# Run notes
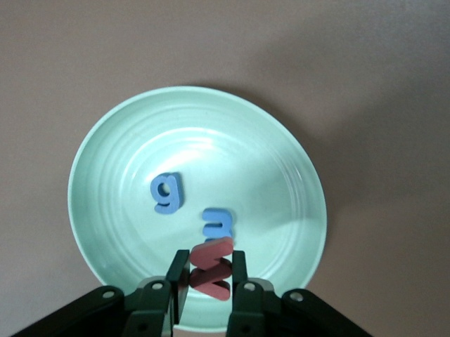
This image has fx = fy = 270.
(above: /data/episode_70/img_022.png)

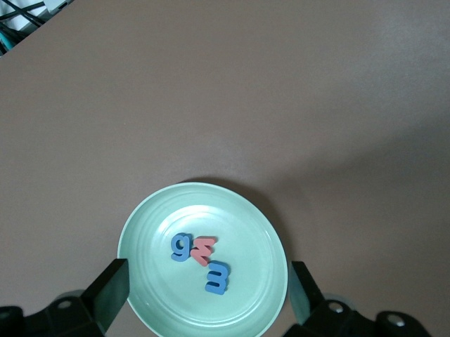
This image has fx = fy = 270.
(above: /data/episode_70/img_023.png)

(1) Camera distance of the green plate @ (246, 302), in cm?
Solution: Somewhere near 31.8cm.
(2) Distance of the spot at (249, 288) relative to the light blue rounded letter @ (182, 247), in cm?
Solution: Estimated: 9.3cm.
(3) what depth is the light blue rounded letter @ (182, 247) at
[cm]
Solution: 33.1cm or so.
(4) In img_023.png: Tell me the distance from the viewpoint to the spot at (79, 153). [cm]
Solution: 35.5cm from the camera.
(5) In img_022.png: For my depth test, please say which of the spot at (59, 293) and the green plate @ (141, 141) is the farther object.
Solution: The more distant is the spot at (59, 293).
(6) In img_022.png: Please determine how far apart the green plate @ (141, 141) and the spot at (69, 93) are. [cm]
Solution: About 7.4cm.
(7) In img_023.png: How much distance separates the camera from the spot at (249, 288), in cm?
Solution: Estimated at 31.7cm.
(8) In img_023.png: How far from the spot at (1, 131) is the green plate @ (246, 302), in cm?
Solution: About 40.2cm.
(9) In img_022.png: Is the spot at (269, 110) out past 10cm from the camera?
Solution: yes
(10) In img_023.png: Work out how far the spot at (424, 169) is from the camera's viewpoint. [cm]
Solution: 27.4cm, roughly.
